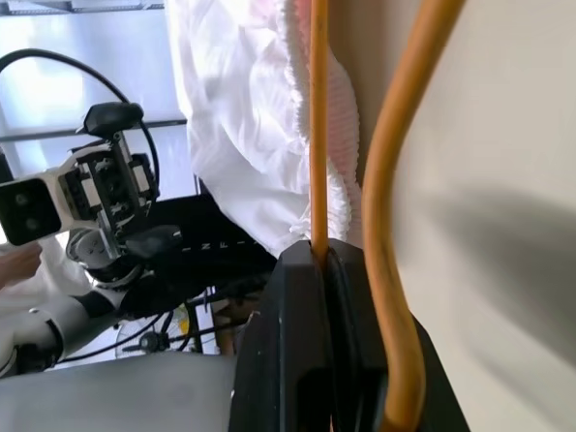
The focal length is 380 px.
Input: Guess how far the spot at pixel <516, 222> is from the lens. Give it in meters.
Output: approximately 0.107 meters
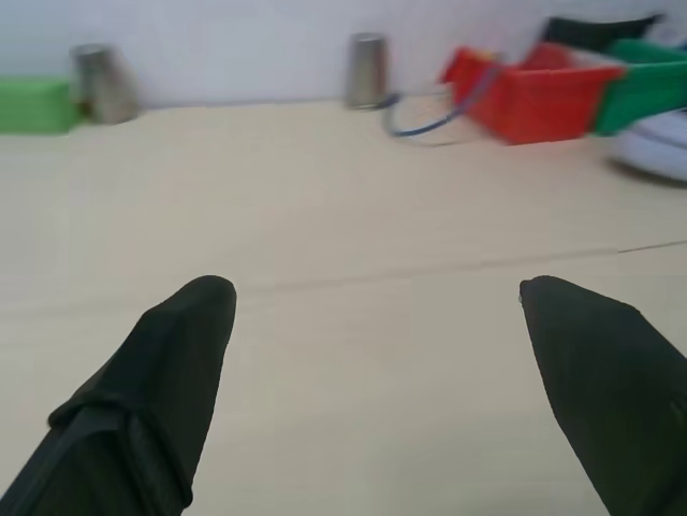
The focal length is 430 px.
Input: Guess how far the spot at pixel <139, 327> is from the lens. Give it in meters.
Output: approximately 0.071 meters
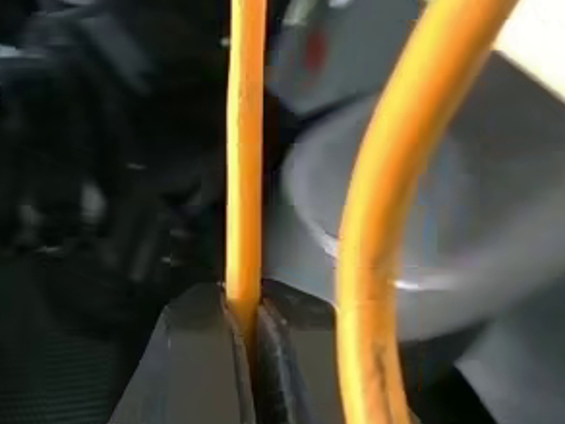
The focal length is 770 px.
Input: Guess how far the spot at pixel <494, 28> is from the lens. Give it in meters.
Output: approximately 0.055 meters
